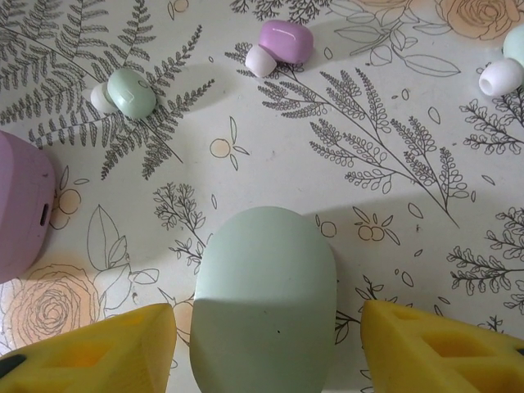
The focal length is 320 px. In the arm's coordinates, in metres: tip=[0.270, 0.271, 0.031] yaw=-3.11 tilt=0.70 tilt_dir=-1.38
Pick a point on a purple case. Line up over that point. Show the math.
Purple case: at (20, 205)
Spot straight below the gripper: (268, 318)
Gap right in the picture ≈ -0.088 m
Gap up in the picture ≈ 0.038 m
Picture right, in the arm's axes = (cos(yaw), sin(yaw)) = (cos(-3.11), sin(-3.11)) = (-1.000, -0.032)
Picture up, in the arm's axes = (-sin(yaw), cos(yaw)) = (0.032, -1.000)
Move = gap right × picture right + gap up × picture up = -0.088 × (-1.000, -0.032) + 0.038 × (0.032, -1.000) = (0.089, -0.035) m
Target = tip + move = (0.270, 0.271) + (0.089, -0.035) = (0.359, 0.236) m
Distance to move = √(0.089² + (-0.035)²) = 0.096 m
Lined up before moving (within 0.02 m)? 0.096 ≥ 0.02, so no
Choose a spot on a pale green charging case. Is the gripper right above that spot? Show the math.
Pale green charging case: at (266, 303)
Spot straight below the gripper: (268, 318)
Gap right in the picture ≈ 0.001 m
Gap up in the picture ≈ 0.005 m
Picture right, in the arm's axes = (cos(yaw), sin(yaw)) = (cos(-3.11), sin(-3.11)) = (-1.000, -0.032)
Picture up, in the arm's axes = (-sin(yaw), cos(yaw)) = (0.032, -1.000)
Move = gap right × picture right + gap up × picture up = 0.001 × (-1.000, -0.032) + 0.005 × (0.032, -1.000) = (-0.001, -0.005) m
Target = tip + move = (0.270, 0.271) + (-0.001, -0.005) = (0.269, 0.266) m
Distance to move = √((-0.001)² + (-0.005)²) = 0.005 m
Lined up (within 0.02 m)? 0.005 < 0.02, so yes
